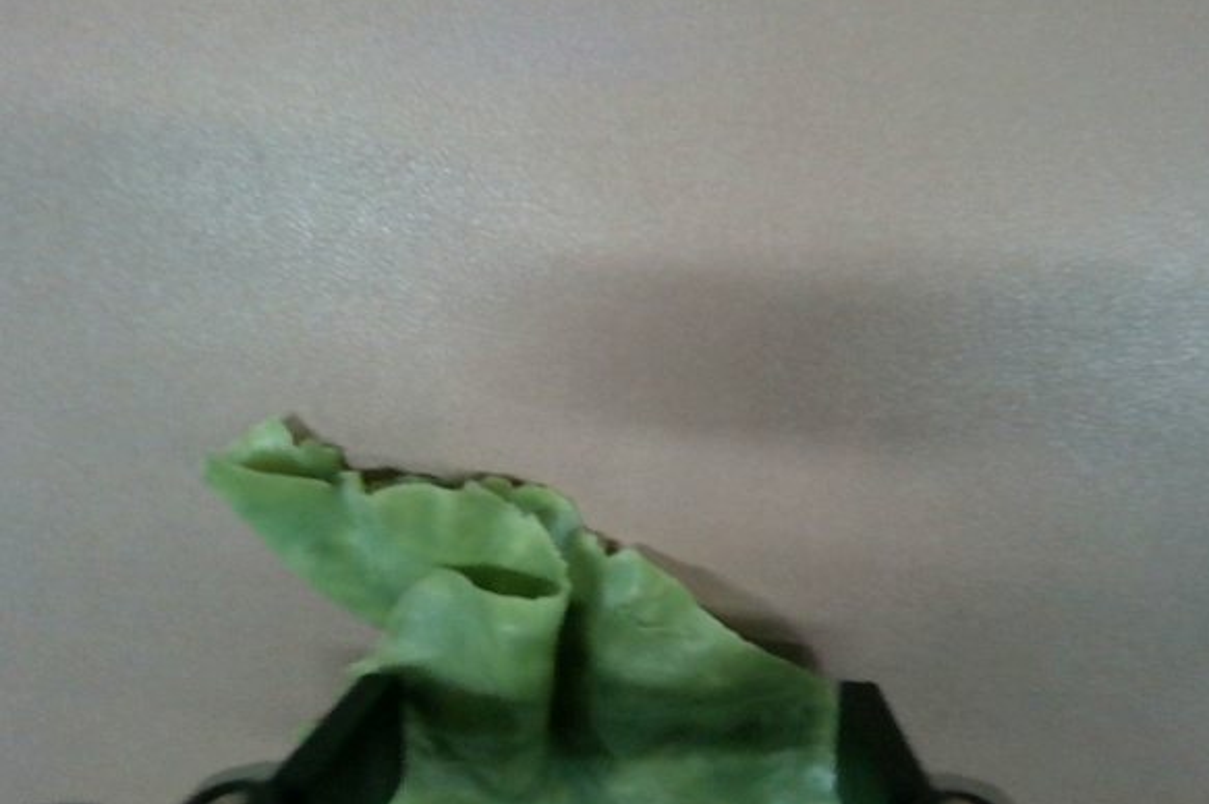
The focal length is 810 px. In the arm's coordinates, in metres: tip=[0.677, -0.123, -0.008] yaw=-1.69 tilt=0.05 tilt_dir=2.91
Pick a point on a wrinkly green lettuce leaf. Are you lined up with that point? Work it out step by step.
Wrinkly green lettuce leaf: pixel (614, 753)
Where the gripper would land: (619, 724)
Gap right in the image ≈ 0.000 m
Gap up in the image ≈ 0.002 m
Image right, in the arm's axes = (cos(yaw), sin(yaw)) = (cos(-1.69), sin(-1.69)) = (-0.119, -0.993)
Image up, in the arm's axes = (-sin(yaw), cos(yaw)) = (0.993, -0.119)
Move = gap right × image right + gap up × image up = 0.000 × (-0.119, -0.993) + 0.002 × (0.993, -0.119) = (0.002, 0.000) m
Goal = tip + move = (0.677, -0.123) + (0.002, 0.000) = (0.679, -0.123) m
Distance to move = √(0.002² + 0.000²) = 0.002 m
Lined up (within 0.02 m)? 0.002 < 0.02, so yes
